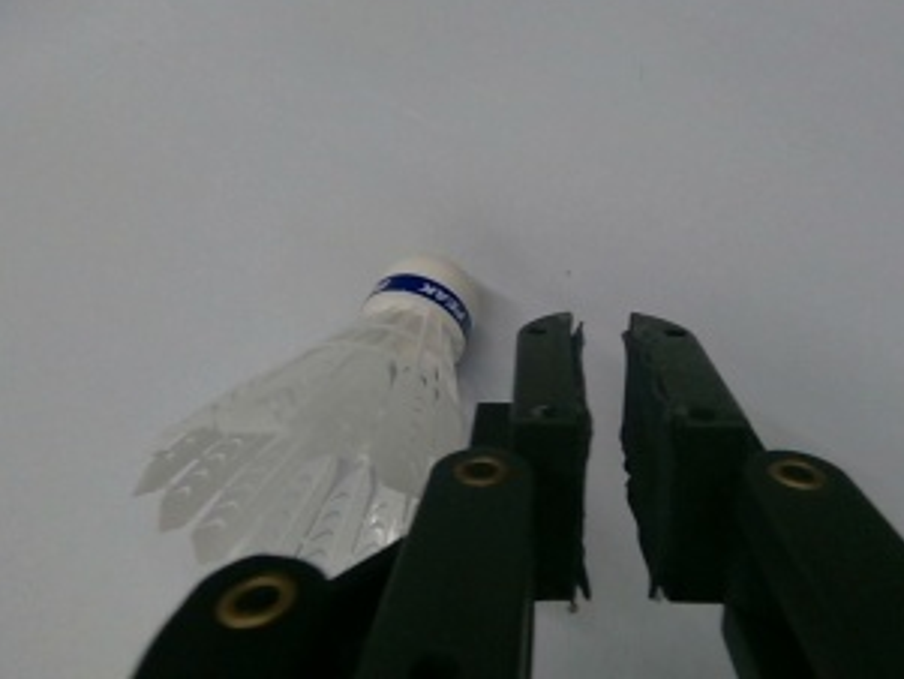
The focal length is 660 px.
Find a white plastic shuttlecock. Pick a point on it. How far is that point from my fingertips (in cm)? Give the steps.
Where the fingertips would meet: pixel (585, 356), depth ≈ 11.2 cm
White plastic shuttlecock: pixel (289, 473), depth ≈ 14.9 cm
Forward = object depth - fingertip depth = 14.9 - 11.2 = 3.7 cm
Right of the fingertips ≈ -6.5 cm
Down from the fingertips ≈ 2.9 cm
Distance = √(forward² + right² + down²) = √(3.7² + (-6.5)² + 2.9²) = 8.0 cm
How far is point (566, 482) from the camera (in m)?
0.076
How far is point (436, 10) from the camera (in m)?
0.237
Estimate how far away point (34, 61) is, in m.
0.240
